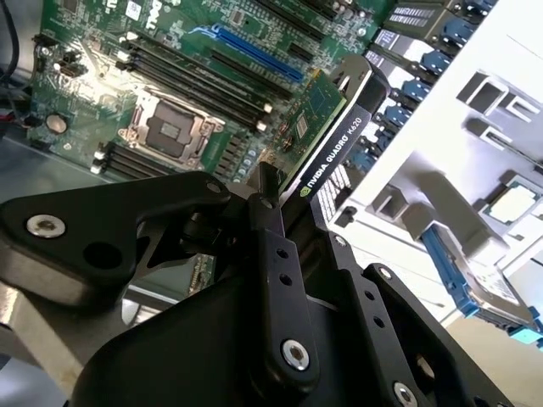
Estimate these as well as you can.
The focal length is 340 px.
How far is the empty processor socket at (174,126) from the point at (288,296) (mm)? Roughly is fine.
326
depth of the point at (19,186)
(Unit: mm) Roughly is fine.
327
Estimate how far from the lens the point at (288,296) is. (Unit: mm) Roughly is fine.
76
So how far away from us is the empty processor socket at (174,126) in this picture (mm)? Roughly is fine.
366
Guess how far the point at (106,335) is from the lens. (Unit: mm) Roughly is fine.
63
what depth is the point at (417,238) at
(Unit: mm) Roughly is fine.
420
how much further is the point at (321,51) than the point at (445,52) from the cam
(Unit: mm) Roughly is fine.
107
